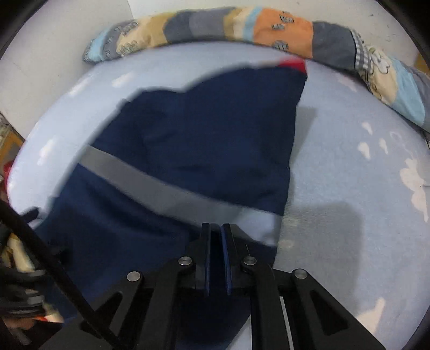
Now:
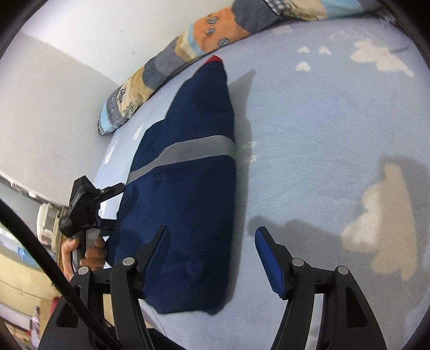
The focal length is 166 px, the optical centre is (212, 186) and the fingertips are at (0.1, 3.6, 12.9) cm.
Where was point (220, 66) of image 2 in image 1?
[302, 81]
